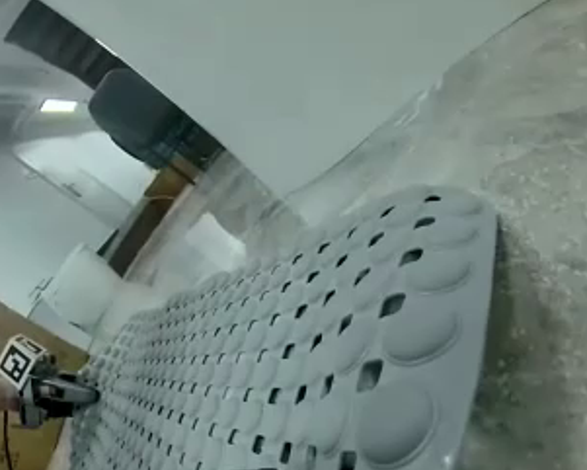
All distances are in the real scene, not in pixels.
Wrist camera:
How far is it from the spot at (x=410, y=71) over to the spot at (x=182, y=445)?

40.0 cm

How far is it from the spot at (x=43, y=203) over to the spot at (x=195, y=391)?

424.5 cm

How far is it from the spot at (x=164, y=197) over to the spot at (x=348, y=303)?

324.1 cm

Distance of the spot at (x=195, y=391) from camera < 33 cm? (Y/N)

Y

farther from camera: the spot at (x=348, y=303) or the spot at (x=164, y=197)?

The spot at (x=164, y=197)

